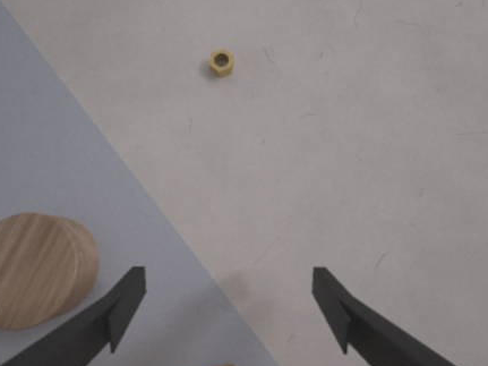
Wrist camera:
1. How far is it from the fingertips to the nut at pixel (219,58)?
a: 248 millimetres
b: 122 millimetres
b
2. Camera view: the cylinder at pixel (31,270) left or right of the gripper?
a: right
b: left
b
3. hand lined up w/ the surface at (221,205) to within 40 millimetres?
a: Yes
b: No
a
